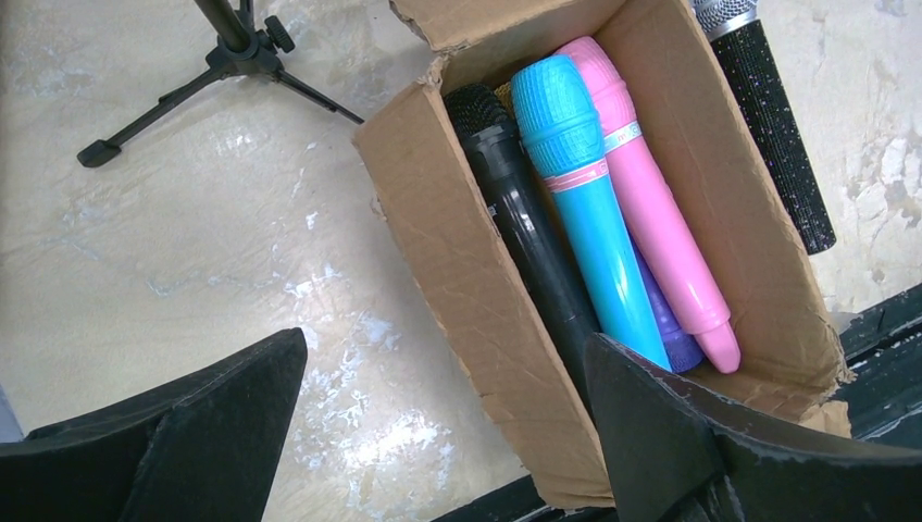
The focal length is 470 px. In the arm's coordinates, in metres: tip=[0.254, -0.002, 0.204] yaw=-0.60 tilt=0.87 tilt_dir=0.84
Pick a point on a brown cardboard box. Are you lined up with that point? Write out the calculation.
Brown cardboard box: pixel (488, 35)
Where the gripper would land if lowered straight down: (413, 301)
Error right in the picture: about 0.025 m
Error up in the picture: about 0.130 m
Picture right, in the arm's axes = (cos(yaw), sin(yaw)) = (cos(-0.60), sin(-0.60)) = (0.825, -0.565)
Picture up, in the arm's axes = (-sin(yaw), cos(yaw)) = (0.565, 0.825)
Move = error right * picture right + error up * picture up = 0.025 * (0.825, -0.565) + 0.130 * (0.565, 0.825) = (0.094, 0.093) m
Goal = tip + move = (0.254, -0.002) + (0.094, 0.093) = (0.348, 0.091) m
Length of the move = sqrt(0.094^2 + 0.093^2) = 0.132 m
Lined up (within 0.02 m)? 0.132 >= 0.02, so no
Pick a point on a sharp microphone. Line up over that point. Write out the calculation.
Sharp microphone: pixel (661, 233)
Where the gripper would land if lowered straight down: (413, 301)
Error right in the picture: about 0.150 m
Error up in the picture: about 0.048 m
Picture right, in the arm's axes = (cos(yaw), sin(yaw)) = (cos(-0.60), sin(-0.60)) = (0.825, -0.565)
Picture up, in the arm's axes = (-sin(yaw), cos(yaw)) = (0.565, 0.825)
Move = error right * picture right + error up * picture up = 0.150 * (0.825, -0.565) + 0.048 * (0.565, 0.825) = (0.151, -0.045) m
Goal = tip + move = (0.254, -0.002) + (0.151, -0.045) = (0.405, -0.047) m
Length of the move = sqrt(0.151^2 + (-0.045)^2) = 0.158 m
Lined up to begin with (within 0.02 m)? 0.158 >= 0.02, so no
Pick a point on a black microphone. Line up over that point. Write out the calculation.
Black microphone: pixel (760, 91)
Where the gripper would land if lowered straight down: (413, 301)
Error right in the picture: about 0.253 m
Error up in the picture: about 0.158 m
Picture right, in the arm's axes = (cos(yaw), sin(yaw)) = (cos(-0.60), sin(-0.60)) = (0.825, -0.565)
Picture up, in the arm's axes = (-sin(yaw), cos(yaw)) = (0.565, 0.825)
Move = error right * picture right + error up * picture up = 0.253 * (0.825, -0.565) + 0.158 * (0.565, 0.825) = (0.298, -0.013) m
Goal = tip + move = (0.254, -0.002) + (0.298, -0.013) = (0.552, -0.015) m
Length of the move = sqrt(0.298^2 + (-0.013)^2) = 0.298 m
Lined up to begin with (within 0.02 m)? 0.298 >= 0.02, so no
